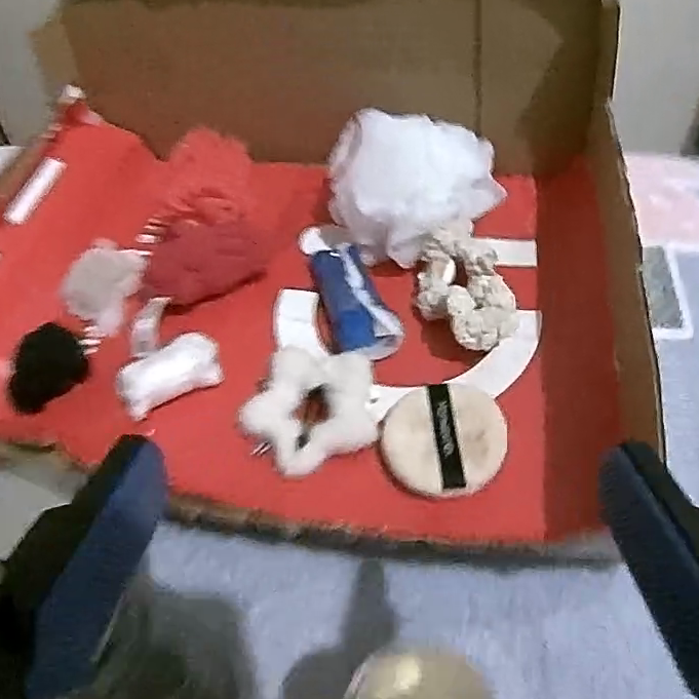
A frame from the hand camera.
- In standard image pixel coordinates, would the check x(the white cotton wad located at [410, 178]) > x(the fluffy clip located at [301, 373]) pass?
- Yes.
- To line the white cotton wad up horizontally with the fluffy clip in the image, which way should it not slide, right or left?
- Right.
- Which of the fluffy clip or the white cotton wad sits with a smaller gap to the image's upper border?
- The white cotton wad.
